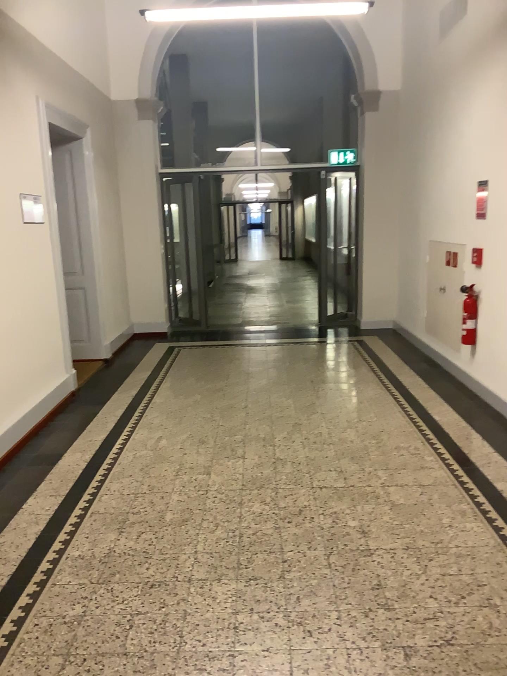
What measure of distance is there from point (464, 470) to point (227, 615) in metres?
1.78

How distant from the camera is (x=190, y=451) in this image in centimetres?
373

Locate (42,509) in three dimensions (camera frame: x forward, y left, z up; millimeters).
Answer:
(2998, 1124, -958)

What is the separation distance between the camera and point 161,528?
2793mm

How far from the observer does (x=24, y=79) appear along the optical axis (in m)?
4.19

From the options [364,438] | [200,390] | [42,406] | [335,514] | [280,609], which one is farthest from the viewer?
[200,390]

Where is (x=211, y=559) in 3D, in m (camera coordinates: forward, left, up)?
(2.52, 0.19, -1.03)

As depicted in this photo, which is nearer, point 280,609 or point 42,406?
point 280,609

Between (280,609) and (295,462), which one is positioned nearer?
(280,609)

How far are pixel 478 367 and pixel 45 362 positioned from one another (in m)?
3.54

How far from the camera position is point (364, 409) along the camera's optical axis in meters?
4.37

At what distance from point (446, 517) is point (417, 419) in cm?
134

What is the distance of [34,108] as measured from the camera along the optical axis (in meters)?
4.34

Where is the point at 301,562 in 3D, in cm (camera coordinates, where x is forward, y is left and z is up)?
(249, -22, -103)

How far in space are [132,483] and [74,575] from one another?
0.87 metres

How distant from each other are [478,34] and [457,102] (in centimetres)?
62

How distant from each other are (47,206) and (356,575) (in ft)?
11.9

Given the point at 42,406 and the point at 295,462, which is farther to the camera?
the point at 42,406

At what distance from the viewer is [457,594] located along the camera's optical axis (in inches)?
88.7

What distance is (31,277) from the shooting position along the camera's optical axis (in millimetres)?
4262

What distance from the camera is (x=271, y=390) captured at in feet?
16.1

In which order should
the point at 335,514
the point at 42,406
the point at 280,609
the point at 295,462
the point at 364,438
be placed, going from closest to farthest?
1. the point at 280,609
2. the point at 335,514
3. the point at 295,462
4. the point at 364,438
5. the point at 42,406

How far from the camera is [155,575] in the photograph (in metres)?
2.42
